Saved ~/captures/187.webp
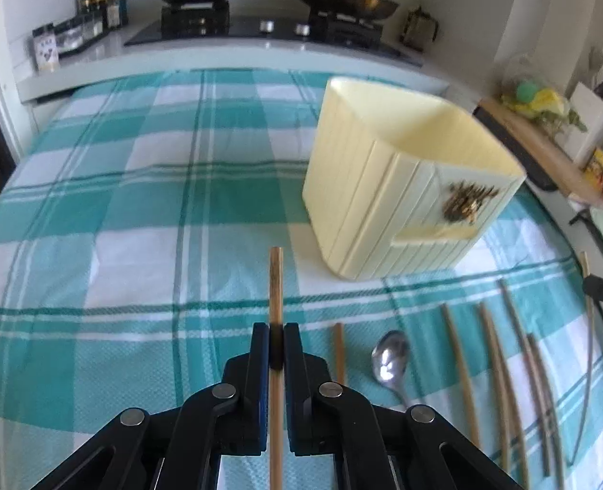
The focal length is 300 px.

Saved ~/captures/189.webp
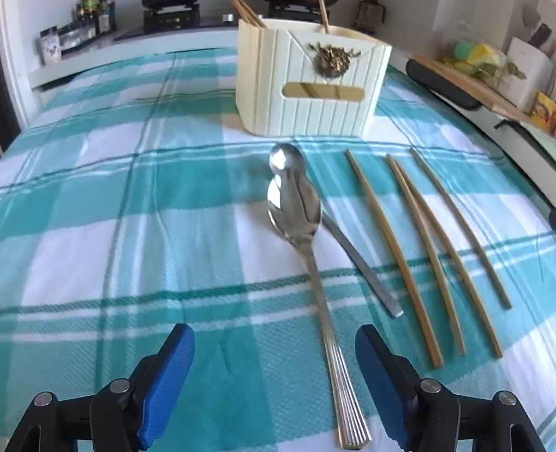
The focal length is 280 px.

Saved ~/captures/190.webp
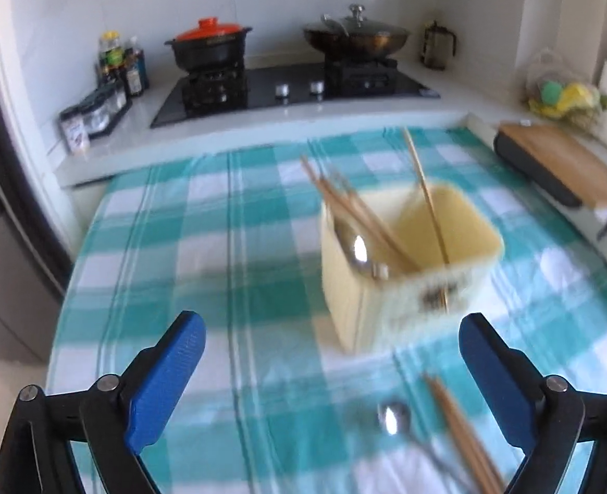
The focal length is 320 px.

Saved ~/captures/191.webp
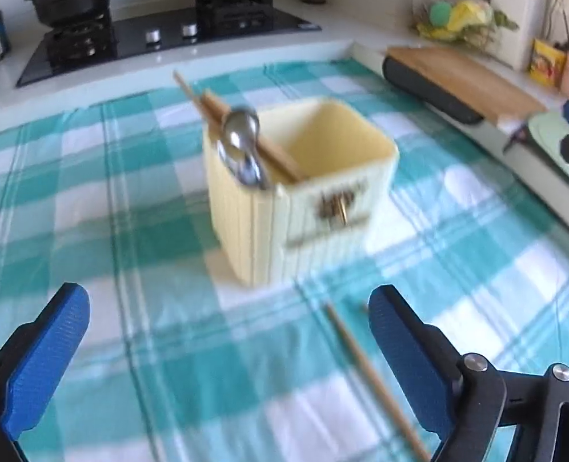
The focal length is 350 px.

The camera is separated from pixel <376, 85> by 0.700m.
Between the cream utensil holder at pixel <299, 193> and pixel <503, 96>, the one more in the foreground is the cream utensil holder at pixel <299, 193>.
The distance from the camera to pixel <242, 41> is 0.703m.
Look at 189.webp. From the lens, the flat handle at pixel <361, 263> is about 0.198m away.
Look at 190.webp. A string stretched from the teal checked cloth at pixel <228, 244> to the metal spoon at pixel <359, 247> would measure 0.227m.
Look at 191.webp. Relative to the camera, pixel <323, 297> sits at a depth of 0.348m.
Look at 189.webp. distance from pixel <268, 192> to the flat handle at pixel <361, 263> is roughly 0.099m
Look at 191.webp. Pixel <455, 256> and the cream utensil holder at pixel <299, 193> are 0.239m apart.
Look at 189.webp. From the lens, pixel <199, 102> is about 0.370m away.
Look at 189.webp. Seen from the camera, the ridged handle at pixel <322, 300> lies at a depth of 0.174m.
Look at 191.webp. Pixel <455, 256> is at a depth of 0.391m.
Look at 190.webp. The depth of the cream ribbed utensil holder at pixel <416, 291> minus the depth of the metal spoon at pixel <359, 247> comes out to -0.048m.
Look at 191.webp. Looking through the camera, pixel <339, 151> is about 0.387m away.
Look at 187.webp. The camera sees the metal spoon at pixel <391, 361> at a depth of 0.189m.
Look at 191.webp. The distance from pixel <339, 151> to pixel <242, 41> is 0.481m.
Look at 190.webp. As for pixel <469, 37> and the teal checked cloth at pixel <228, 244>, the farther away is pixel <469, 37>.
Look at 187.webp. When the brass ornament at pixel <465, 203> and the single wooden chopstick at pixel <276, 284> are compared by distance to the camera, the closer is the single wooden chopstick.
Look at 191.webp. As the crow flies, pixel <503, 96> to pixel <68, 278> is 0.757m.
